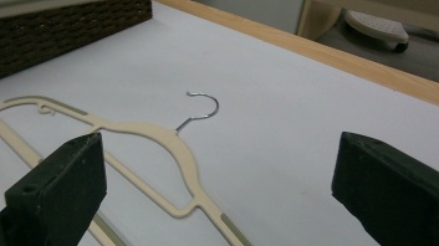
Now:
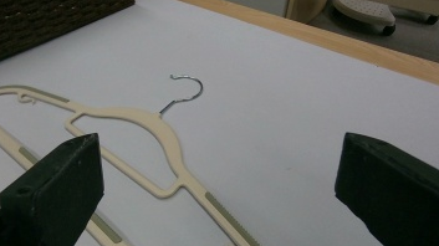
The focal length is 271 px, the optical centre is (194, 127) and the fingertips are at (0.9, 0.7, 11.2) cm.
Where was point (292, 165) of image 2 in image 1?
[306, 190]
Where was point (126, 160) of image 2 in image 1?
[142, 177]
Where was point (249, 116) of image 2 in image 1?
[264, 137]
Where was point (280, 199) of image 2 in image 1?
[295, 224]
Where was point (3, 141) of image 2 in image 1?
[23, 151]
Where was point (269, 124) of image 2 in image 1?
[283, 146]
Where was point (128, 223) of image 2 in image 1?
[144, 241]
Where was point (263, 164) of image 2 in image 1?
[277, 187]
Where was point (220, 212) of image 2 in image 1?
[236, 234]
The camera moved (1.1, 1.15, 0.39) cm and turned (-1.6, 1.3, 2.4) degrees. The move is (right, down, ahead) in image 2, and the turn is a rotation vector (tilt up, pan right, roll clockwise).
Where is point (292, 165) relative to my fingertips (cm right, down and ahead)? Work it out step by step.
Match in image 1: (306, 190)
Lens distortion: small
With the camera's turn undone = (306, 190) rotated by (1.6, -1.3, -2.4) degrees = (301, 177)
Shift in y = 177 - 165 = 12 px
Pixels from centre = 177 - 127 = 50 px
Depth = (focal length · move down - pixels from centre · move ahead) / shift = (271 · 1.15 - 50 · 0.39) / 12 = (311.65 - 19.5) / 12 = 292.15 / 12 = 24.3 cm
Right of the camera = (x - centre x) · depth / focal length = (292 - 194) · 24.3 / 271 = 8.8 cm
Down from the camera = (y - centre y) · depth / focal length = (165 - 127) · 24.3 / 271 = 3.4 cm
From the fingertips = (right, down, depth) - fingertips = (8.8, 3.4, 24.3) - (0.9, 0.7, 11.2) = (7.9, 2.7, 13.1) cm
If I closed now, would that point be between the fingertips? no
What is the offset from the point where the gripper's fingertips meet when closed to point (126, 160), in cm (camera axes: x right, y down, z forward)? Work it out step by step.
Match in image 1: (142, 177)
Lens distortion: small
With the camera's turn undone = (142, 177) rotated by (1.6, -1.3, -2.4) degrees = (138, 172)
Shift in x = 138 - 126 = 12 px
Pixels from centre = 138 - 194 = -56 px
Depth = (focal length · move right - pixels from centre · move ahead) / shift = (271 · 1.1 - (-56) · 0.39) / 12 = (298.1 - (-21.84)) / 12 = 319.94 / 12 = 26.7 cm
Right of the camera = (x - centre x) · depth / focal length = (126 - 194) · 26.7 / 271 = -6.7 cm
Down from the camera = (y - centre y) · depth / focal length = (160 - 127) · 26.7 / 271 = 3.3 cm
From the fingertips = (right, down, depth) - fingertips = (-6.7, 3.3, 26.7) - (0.9, 0.7, 11.2) = (-7.6, 2.6, 15.5) cm
If I closed now, would that point be between the fingertips? no
